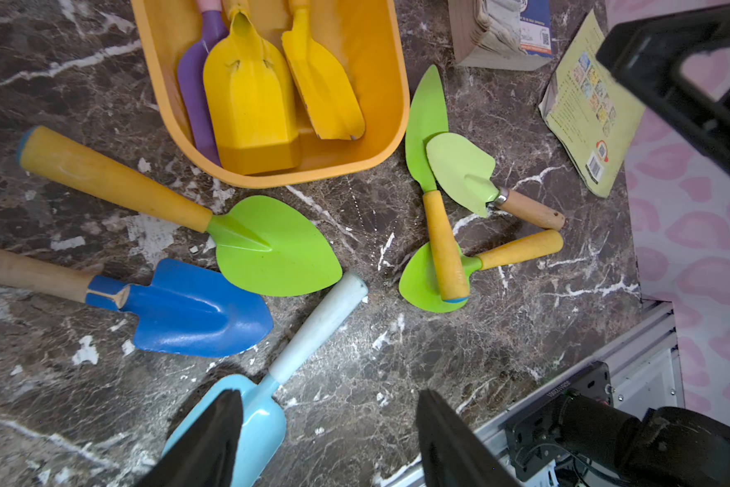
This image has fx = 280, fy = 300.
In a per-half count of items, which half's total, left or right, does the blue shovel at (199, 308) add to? left
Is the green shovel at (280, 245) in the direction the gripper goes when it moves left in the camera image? yes
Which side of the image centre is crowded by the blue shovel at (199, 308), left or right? left
